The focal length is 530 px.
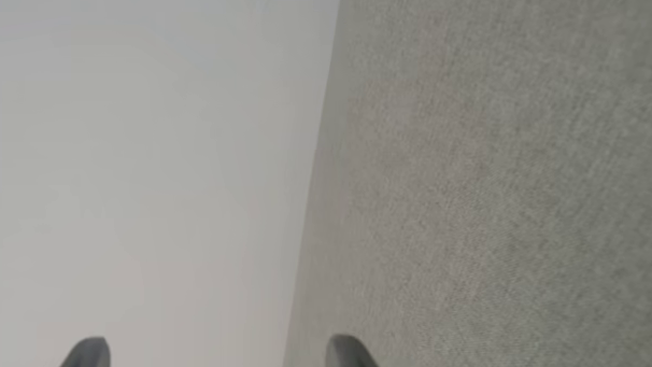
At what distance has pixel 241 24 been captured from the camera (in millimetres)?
560

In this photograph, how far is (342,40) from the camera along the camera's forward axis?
376mm

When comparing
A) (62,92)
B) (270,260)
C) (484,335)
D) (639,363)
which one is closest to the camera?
(639,363)

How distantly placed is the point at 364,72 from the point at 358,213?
0.253 feet

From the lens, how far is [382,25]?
11.54 inches

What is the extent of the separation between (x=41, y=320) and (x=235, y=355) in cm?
25.1

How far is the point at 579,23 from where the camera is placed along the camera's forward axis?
16.4 cm

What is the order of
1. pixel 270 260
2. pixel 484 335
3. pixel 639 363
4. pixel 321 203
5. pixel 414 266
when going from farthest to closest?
pixel 270 260
pixel 321 203
pixel 414 266
pixel 484 335
pixel 639 363

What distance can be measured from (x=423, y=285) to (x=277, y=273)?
442 mm

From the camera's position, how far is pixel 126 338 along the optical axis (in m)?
0.623

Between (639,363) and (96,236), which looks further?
(96,236)

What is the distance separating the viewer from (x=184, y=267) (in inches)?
24.65

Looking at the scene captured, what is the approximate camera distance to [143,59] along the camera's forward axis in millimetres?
538

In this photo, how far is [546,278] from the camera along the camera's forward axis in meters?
0.173

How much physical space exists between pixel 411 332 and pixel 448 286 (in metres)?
0.037

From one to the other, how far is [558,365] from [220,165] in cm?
48.0

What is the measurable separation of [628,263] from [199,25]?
1.578 ft

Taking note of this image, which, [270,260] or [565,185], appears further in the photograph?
[270,260]

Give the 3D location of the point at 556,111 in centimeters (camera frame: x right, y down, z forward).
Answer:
(6.4, -1.9, 17.1)

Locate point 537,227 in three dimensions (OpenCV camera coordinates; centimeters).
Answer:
(6.2, 1.4, 17.7)

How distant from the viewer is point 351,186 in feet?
1.066

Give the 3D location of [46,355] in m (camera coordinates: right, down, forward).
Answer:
(-0.354, 0.219, 0.609)

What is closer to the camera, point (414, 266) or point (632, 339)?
point (632, 339)
